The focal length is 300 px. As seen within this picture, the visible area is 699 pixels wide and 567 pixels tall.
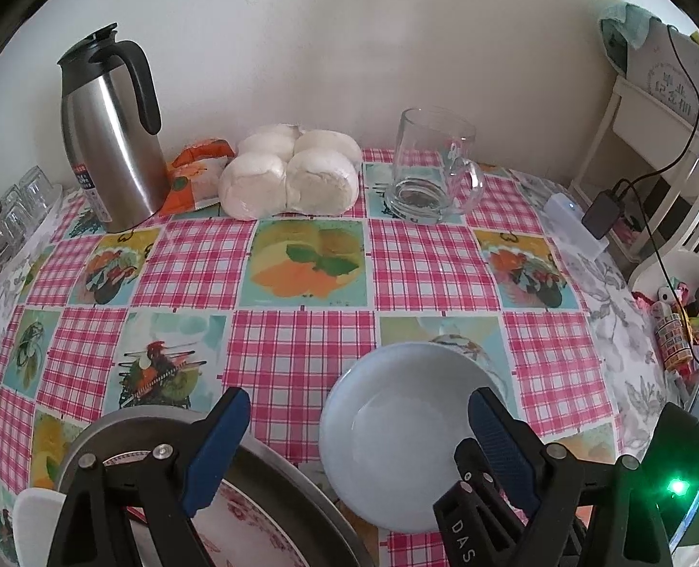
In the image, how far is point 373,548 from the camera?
0.454 feet

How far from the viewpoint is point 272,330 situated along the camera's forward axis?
0.783 feet

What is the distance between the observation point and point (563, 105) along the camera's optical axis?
36.5cm

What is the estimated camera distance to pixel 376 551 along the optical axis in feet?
0.449

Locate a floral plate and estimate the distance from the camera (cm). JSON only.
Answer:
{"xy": [263, 533], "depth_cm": 11.2}

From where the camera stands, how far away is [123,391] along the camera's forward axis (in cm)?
19.1

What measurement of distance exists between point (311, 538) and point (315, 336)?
15.7 cm

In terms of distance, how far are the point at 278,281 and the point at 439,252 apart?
16.6 centimetres

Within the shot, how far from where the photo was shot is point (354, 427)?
166 millimetres

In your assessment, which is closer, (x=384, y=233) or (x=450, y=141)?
(x=450, y=141)

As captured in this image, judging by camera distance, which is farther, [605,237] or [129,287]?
[605,237]

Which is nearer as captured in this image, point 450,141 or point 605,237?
point 450,141

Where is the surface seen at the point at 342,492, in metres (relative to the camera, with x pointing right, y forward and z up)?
(-0.005, 0.123, -0.106)

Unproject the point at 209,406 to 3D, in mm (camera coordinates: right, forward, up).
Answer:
(-110, 196, -93)

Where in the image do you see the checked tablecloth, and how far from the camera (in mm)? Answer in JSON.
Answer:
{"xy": [422, 263], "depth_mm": 286}

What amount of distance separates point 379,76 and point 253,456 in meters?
0.487

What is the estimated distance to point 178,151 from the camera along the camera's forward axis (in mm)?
434

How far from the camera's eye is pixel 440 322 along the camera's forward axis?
0.249 metres

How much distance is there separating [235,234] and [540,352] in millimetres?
333

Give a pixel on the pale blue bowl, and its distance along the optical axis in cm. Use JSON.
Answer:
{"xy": [407, 436], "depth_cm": 16.7}
